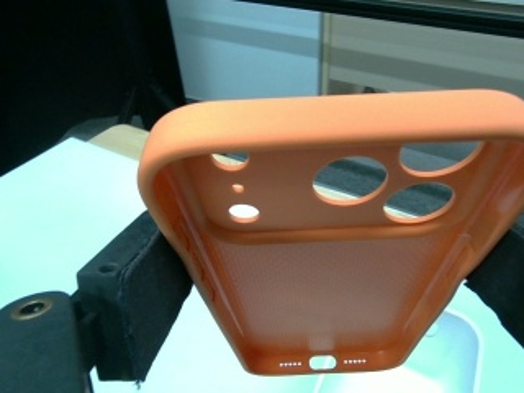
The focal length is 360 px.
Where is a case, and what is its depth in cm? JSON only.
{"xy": [344, 271], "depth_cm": 9.5}
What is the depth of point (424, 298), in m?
0.110
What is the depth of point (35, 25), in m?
1.054
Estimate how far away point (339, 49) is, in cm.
139.7
